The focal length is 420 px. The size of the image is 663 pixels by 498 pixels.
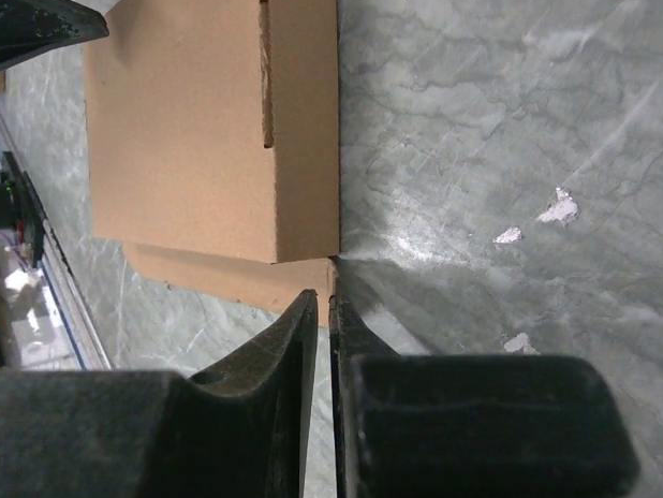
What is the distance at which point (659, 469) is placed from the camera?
0.332 feet

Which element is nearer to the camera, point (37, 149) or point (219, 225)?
point (219, 225)

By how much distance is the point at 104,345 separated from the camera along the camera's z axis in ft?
1.30

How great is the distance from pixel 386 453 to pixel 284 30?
0.14 metres

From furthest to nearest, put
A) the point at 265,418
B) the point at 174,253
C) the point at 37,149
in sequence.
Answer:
1. the point at 37,149
2. the point at 174,253
3. the point at 265,418

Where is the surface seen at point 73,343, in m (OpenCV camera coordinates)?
(-0.284, 0.104, 0.466)

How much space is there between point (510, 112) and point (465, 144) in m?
0.02

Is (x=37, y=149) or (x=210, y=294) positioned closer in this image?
(x=210, y=294)

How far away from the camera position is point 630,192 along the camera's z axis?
0.10 metres

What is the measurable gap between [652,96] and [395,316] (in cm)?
9.9

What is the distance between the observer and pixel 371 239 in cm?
15.9

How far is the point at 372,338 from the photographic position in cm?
10.0

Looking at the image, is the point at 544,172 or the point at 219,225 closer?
the point at 544,172

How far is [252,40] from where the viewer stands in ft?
0.48

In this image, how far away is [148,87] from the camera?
0.675 ft

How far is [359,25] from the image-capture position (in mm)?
154

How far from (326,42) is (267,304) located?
0.12m

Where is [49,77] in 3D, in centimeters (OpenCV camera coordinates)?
(-29.6, -18.0, 44.5)

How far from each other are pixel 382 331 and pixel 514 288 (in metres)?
0.05

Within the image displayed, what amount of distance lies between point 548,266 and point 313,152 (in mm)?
88

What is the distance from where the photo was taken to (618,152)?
0.10 meters

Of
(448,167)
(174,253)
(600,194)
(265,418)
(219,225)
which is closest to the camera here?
(265,418)

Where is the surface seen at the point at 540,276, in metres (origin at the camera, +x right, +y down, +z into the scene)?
(0.059, 0.008, 0.117)
